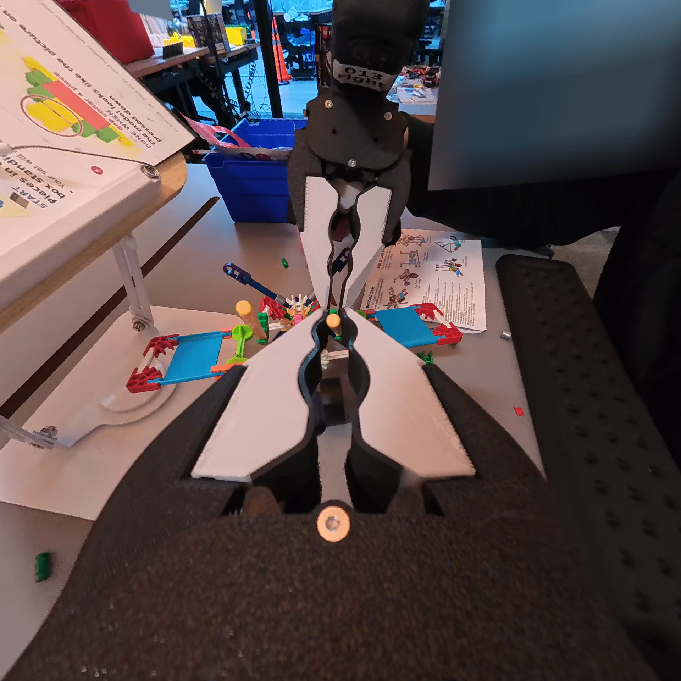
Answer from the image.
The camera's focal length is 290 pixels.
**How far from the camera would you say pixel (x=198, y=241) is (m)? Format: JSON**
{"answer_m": 0.473}

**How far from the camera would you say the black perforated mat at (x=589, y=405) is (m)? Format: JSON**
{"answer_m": 0.255}

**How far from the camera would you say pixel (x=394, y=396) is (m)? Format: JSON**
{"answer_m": 0.083}

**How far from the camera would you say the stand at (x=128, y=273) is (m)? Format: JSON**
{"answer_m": 0.270}

